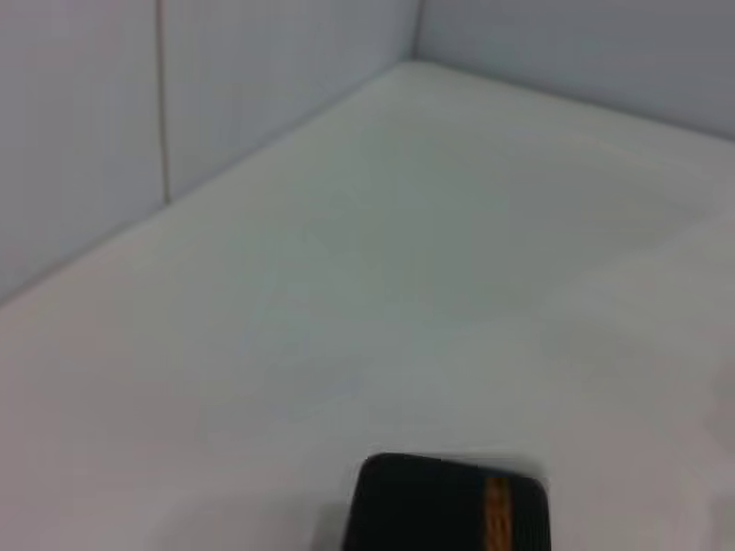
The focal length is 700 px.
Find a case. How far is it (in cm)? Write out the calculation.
Pixel: (436, 505)
Edge pixels: (351, 502), (548, 502)
Span in the image = 548 − 351 = 197 px
Physical span ≈ 6.9 cm
Distance from the camera = focal length × physical span / span in the image = 700 × 6.9 / 197 = 24.5 cm
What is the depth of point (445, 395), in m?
0.29
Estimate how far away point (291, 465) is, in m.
0.26
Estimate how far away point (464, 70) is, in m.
0.66
